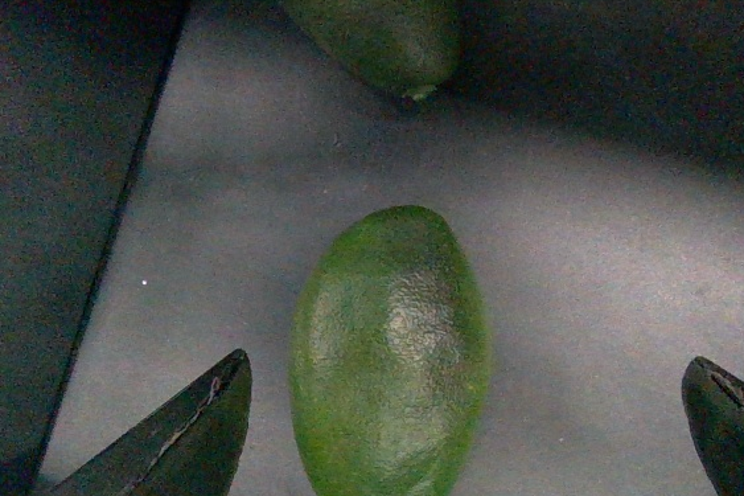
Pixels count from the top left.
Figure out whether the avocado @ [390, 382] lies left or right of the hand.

Left

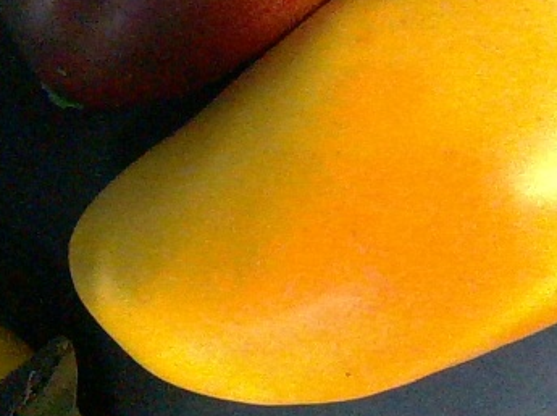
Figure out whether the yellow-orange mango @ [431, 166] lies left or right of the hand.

Right

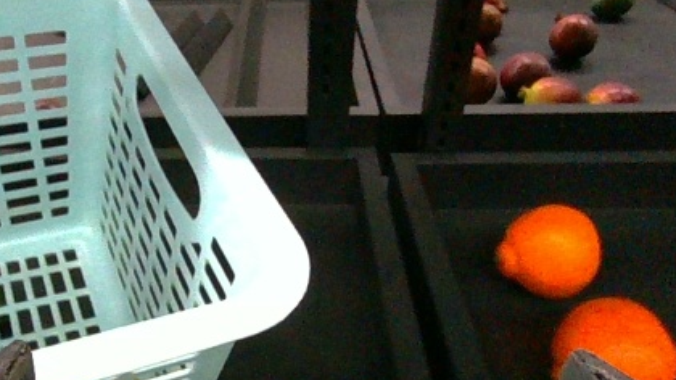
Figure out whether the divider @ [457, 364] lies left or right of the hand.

Right

